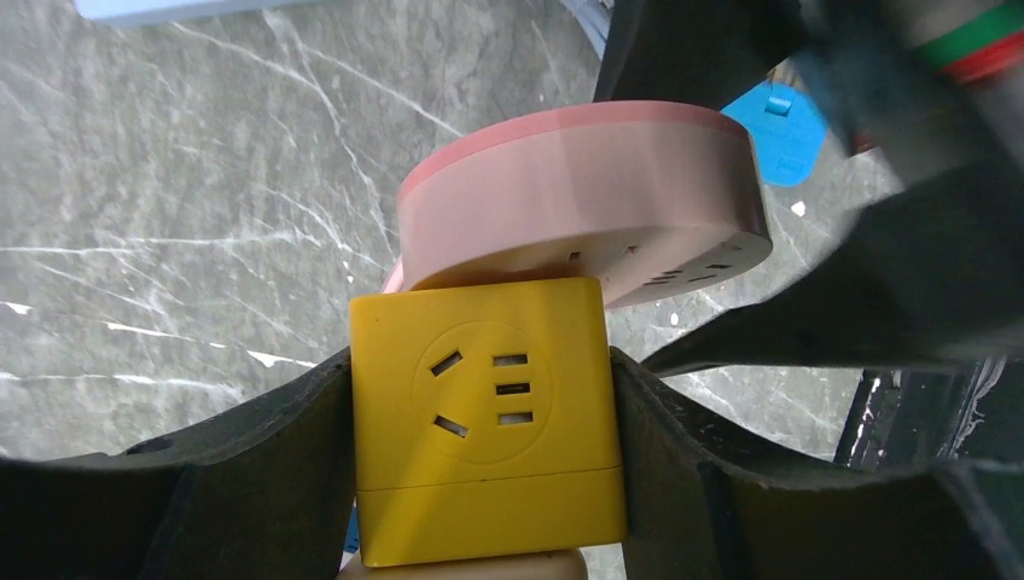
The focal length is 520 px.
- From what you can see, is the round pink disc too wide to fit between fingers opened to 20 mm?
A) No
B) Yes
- B)
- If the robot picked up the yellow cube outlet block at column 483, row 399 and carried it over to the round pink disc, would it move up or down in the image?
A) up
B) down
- A)
